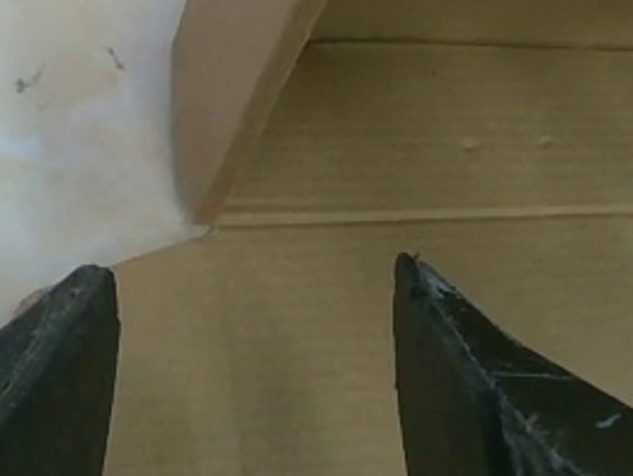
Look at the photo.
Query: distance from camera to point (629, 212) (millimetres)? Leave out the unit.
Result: 257
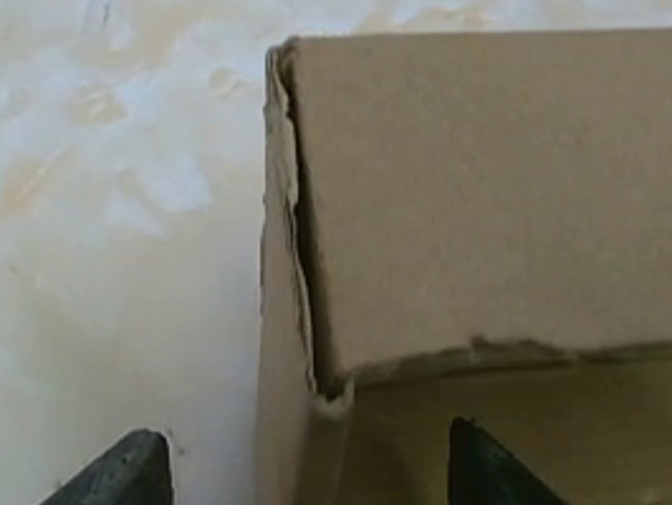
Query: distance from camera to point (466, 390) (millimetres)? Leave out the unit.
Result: 201
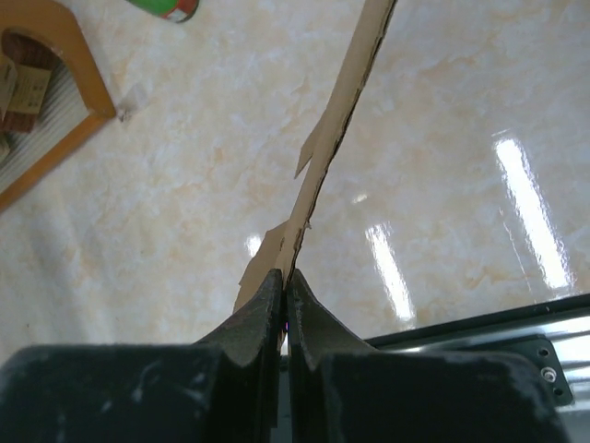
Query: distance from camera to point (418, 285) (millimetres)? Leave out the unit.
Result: 397
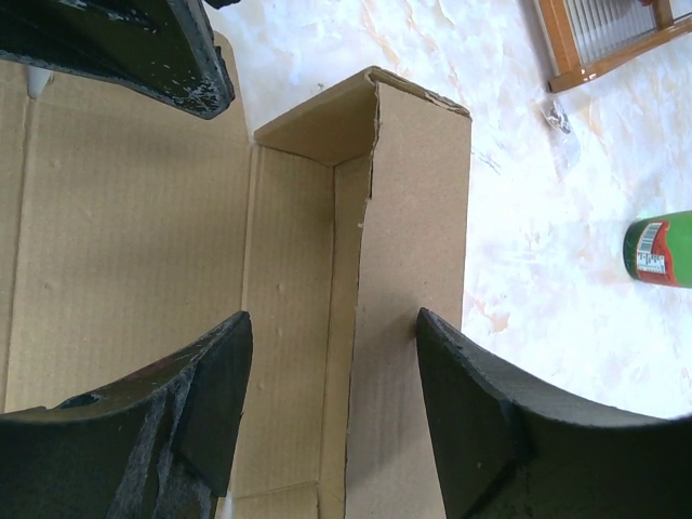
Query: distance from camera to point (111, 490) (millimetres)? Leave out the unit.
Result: 59
